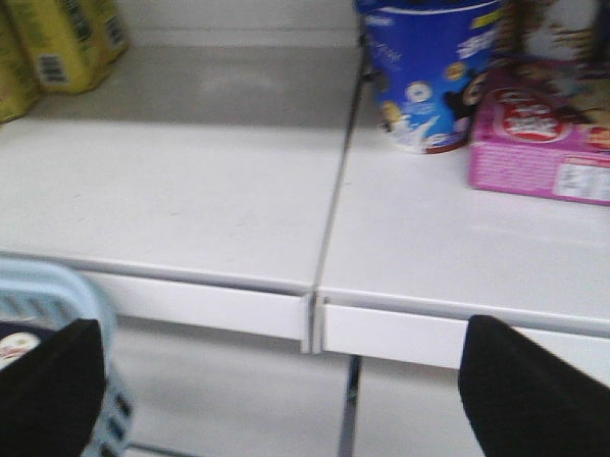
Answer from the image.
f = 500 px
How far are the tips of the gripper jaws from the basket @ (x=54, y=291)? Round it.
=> 23 cm
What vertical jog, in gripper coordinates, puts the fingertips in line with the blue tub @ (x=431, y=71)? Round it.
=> up by 5 cm
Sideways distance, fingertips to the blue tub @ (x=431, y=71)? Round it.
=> right by 9 cm
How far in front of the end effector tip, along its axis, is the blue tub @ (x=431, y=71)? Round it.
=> 23 cm
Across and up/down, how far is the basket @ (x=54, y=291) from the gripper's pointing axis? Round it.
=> left by 14 cm, then down by 7 cm
